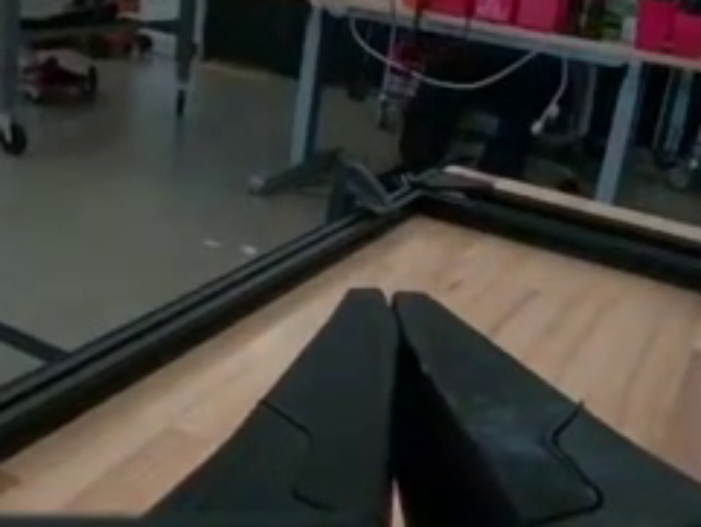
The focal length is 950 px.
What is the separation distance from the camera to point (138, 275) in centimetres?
282.0

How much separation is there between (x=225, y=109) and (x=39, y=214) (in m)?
1.820

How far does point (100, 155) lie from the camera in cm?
380.9

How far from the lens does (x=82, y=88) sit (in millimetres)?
4546

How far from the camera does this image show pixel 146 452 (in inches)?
17.53

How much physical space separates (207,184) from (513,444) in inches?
143.47

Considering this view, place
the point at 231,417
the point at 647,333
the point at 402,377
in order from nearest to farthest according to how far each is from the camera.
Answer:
the point at 402,377, the point at 231,417, the point at 647,333

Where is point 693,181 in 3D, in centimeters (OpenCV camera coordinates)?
(156.0, -37.7, 432.7)

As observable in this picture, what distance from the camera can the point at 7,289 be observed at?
2588 mm

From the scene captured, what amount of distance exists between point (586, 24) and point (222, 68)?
115.55 inches

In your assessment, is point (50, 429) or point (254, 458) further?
point (50, 429)

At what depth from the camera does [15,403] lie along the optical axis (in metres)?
0.440

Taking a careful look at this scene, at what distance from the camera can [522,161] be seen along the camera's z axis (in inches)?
140.57

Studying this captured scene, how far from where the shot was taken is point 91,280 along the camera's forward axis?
107.44 inches

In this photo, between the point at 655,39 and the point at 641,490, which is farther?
the point at 655,39

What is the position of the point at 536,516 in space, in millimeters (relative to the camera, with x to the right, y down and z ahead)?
(12, 16, 62)

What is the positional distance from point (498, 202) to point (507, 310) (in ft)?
0.724

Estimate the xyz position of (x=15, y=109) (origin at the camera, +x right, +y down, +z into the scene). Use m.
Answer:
(-1.349, -0.620, 3.707)

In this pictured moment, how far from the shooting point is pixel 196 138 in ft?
13.838

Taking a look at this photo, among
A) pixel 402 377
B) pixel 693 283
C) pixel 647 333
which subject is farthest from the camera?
pixel 693 283

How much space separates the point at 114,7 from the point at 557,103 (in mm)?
2255

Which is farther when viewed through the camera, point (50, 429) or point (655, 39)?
point (655, 39)

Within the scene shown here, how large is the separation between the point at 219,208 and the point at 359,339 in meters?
3.383
